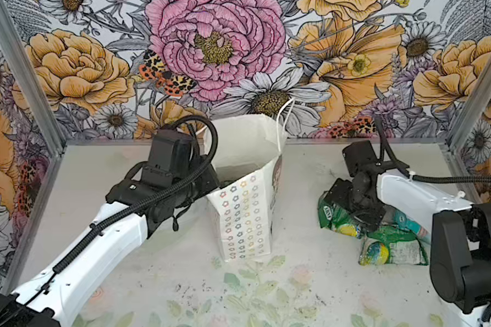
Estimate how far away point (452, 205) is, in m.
0.606
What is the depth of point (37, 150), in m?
1.174
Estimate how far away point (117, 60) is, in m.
1.068
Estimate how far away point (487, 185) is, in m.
1.128
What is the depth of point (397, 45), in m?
1.044
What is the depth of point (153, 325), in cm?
89.4
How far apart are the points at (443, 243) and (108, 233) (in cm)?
44.8
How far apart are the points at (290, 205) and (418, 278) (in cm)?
34.2
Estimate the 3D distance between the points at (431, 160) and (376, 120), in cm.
20.3
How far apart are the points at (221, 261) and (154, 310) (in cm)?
18.6
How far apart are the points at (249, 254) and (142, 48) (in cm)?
57.2
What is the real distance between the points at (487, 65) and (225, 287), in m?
0.864
